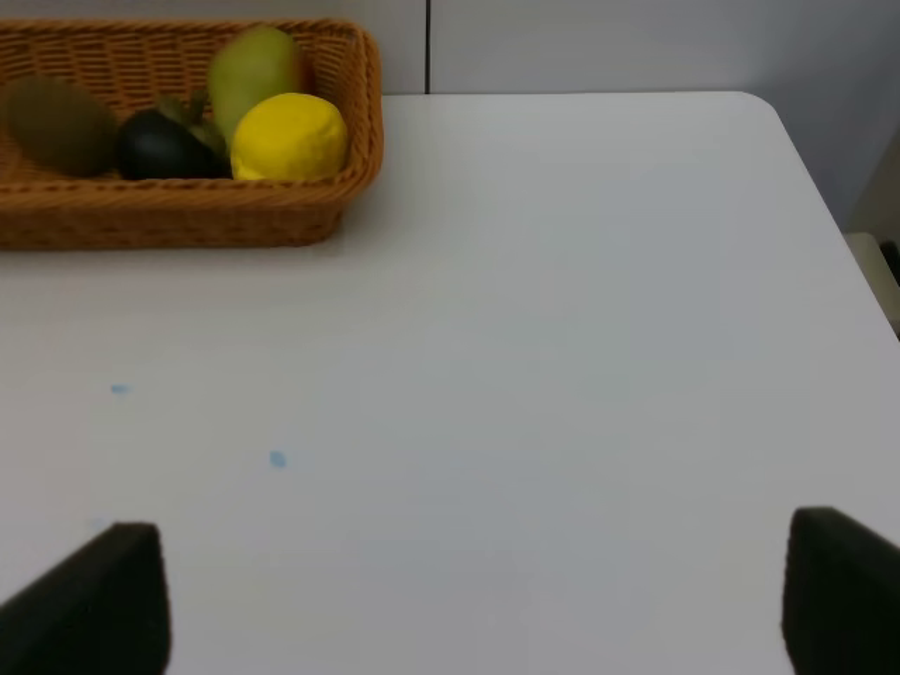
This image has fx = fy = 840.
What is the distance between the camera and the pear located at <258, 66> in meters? Looks like 0.546 m.
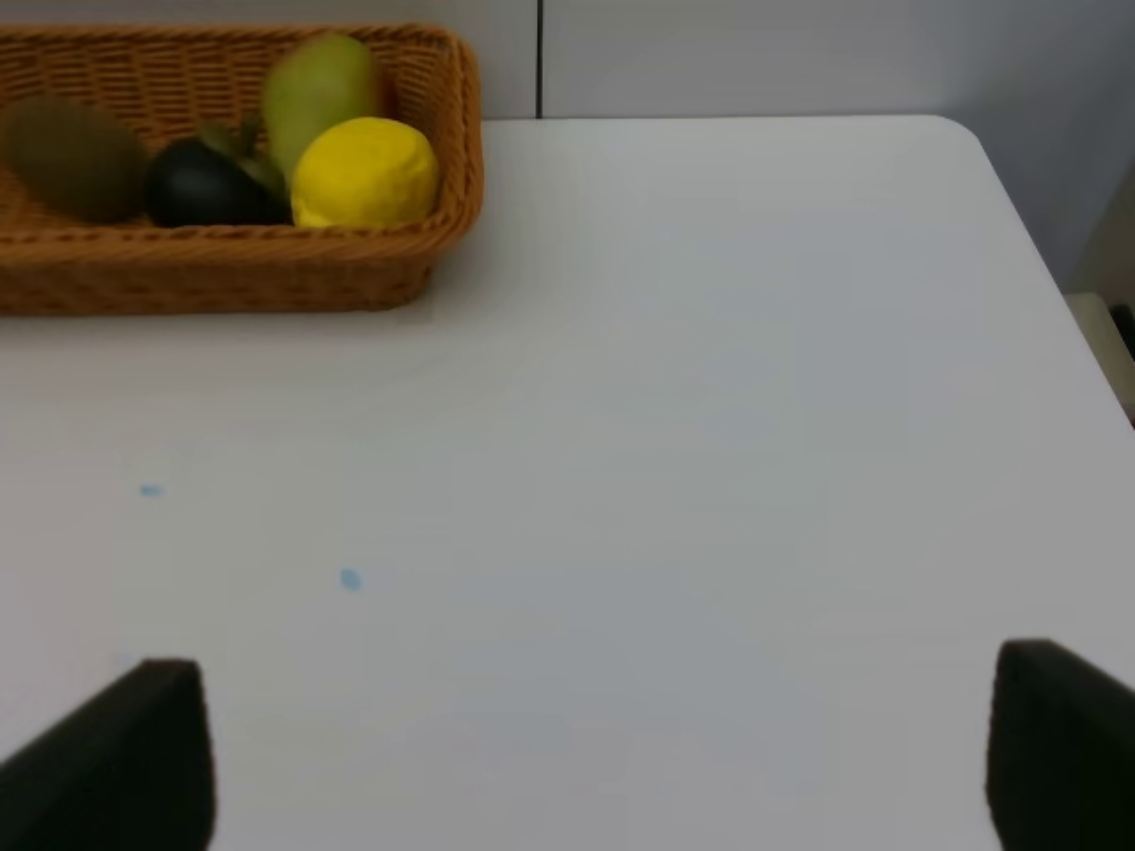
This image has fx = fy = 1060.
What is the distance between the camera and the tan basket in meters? Looks like 0.609 m.
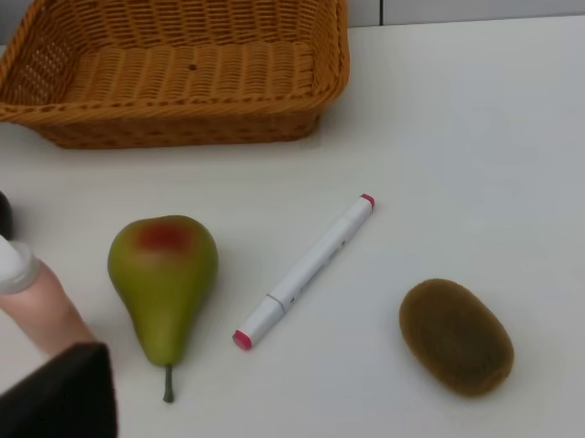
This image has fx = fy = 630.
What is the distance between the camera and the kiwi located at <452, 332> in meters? Looks like 0.376 m.
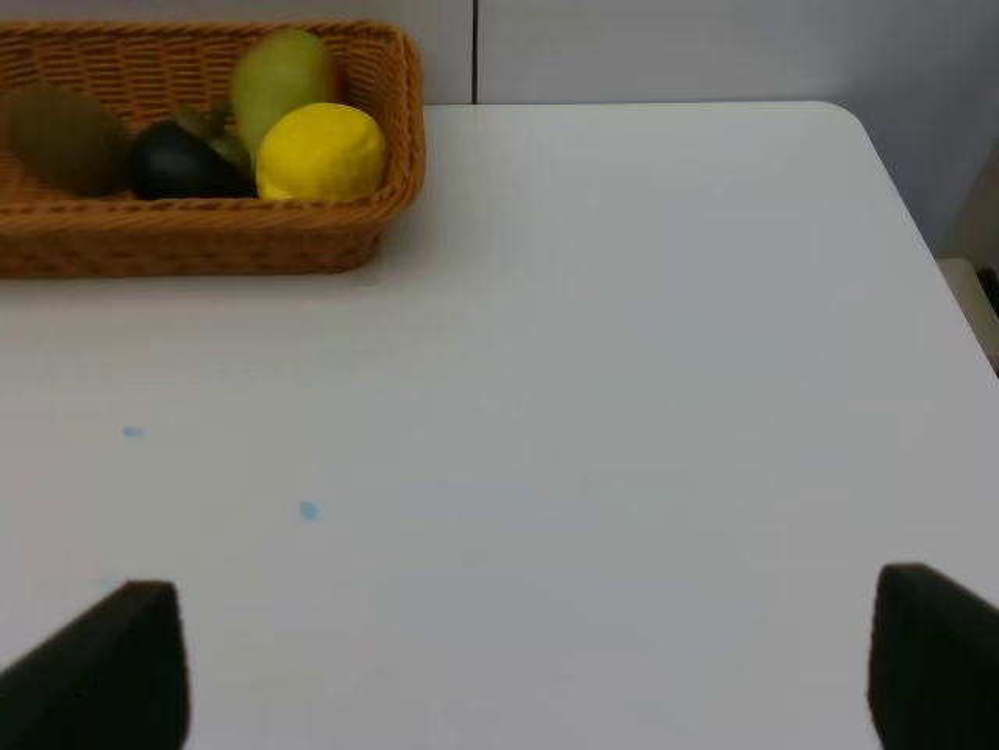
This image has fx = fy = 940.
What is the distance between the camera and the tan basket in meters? Looks like 0.608 m.
